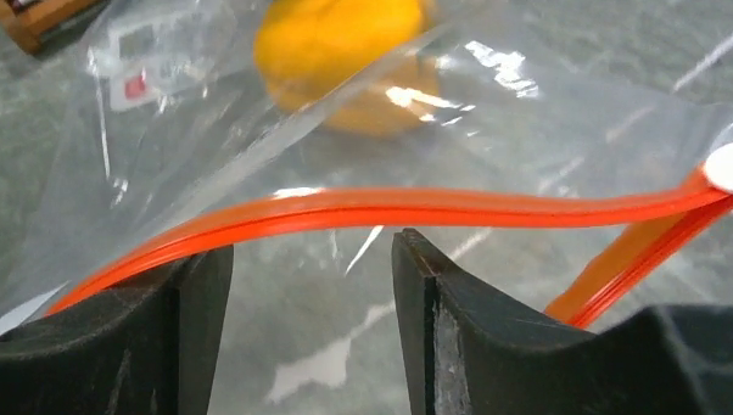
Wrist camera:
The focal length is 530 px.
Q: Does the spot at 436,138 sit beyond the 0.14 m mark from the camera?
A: yes
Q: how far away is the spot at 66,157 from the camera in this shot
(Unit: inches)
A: The spot at 66,157 sits 11.3 in from the camera.
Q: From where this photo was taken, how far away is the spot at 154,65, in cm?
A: Seen from the camera, the spot at 154,65 lies at a depth of 30.8 cm.
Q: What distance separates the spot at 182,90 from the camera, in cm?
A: The spot at 182,90 has a depth from the camera of 29.7 cm.
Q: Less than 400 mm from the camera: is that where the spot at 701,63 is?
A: yes
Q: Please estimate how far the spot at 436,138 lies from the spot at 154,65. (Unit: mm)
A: The real-world distance between the spot at 436,138 and the spot at 154,65 is approximately 179 mm.
